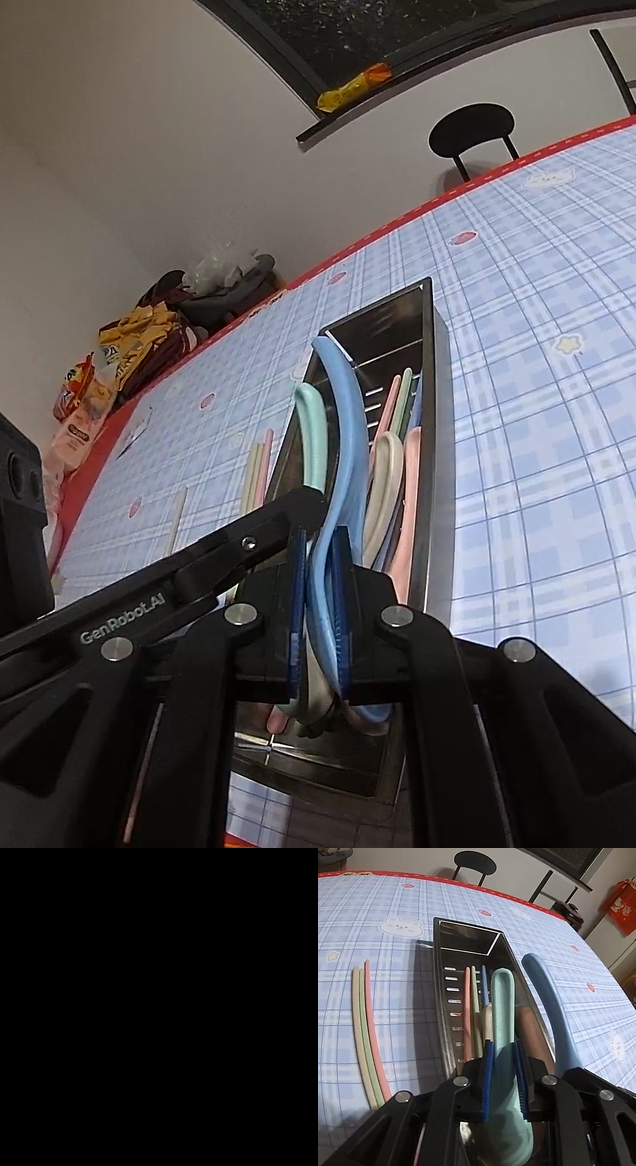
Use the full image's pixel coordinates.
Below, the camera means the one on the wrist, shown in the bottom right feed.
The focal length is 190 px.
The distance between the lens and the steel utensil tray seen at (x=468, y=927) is 22 cm.
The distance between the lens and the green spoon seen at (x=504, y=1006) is 13 cm.
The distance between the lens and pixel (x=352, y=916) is 21 cm.
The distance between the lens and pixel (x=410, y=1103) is 7 cm.
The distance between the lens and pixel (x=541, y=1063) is 9 cm.
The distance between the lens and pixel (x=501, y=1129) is 9 cm.
